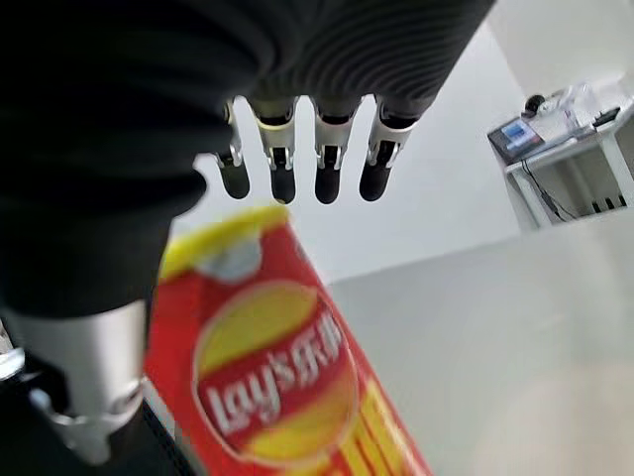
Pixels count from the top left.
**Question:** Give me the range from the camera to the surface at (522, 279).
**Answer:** 12.9 inches.

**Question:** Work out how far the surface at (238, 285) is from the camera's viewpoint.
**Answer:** 3.6 inches.

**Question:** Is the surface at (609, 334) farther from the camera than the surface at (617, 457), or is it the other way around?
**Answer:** The surface at (609, 334).

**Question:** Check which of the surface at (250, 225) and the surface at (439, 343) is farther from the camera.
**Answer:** The surface at (439, 343).

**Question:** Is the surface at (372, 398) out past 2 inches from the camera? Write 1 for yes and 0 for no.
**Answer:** 1

